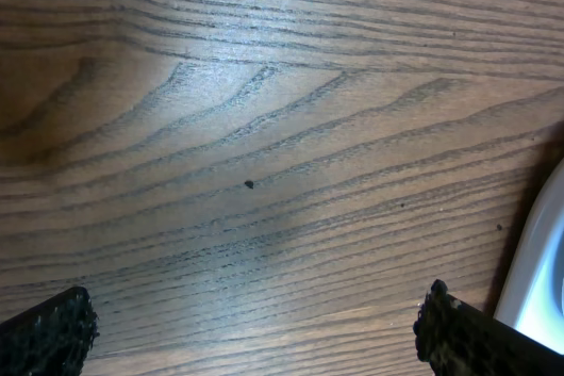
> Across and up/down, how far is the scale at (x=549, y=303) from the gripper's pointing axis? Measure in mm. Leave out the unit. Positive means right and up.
[+165, -74]
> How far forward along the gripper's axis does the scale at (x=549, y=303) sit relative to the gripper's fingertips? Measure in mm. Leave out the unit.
76
